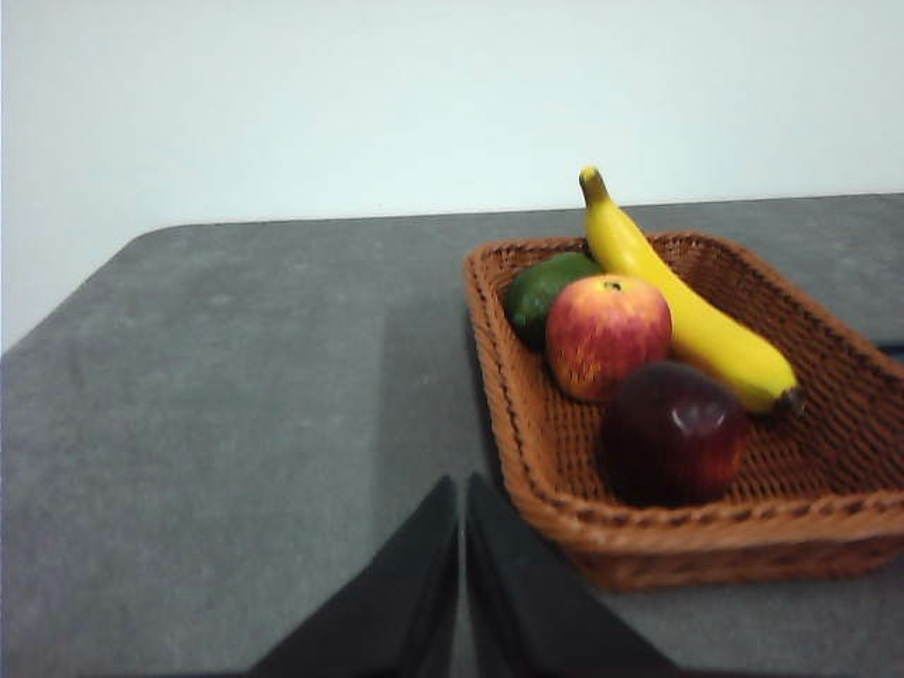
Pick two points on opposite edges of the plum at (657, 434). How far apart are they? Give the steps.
True size ~ 6.0 cm
Endpoints: (604, 415), (738, 463)
Size in pixels = sqrt((738 - 604)**2 + (463 - 415)**2) = 142 px
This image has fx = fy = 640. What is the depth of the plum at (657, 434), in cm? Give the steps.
Depth = focal length * true size / size in pixels = 640 * 6.0 / 142 = 27.0 cm
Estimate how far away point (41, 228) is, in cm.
69.0
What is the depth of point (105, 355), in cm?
45.2
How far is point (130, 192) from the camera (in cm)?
68.4
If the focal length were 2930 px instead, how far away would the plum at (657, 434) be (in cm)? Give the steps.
Depth = focal length * true size / size in pixels = 2930 * 6.0 / 142 = 123.8 cm
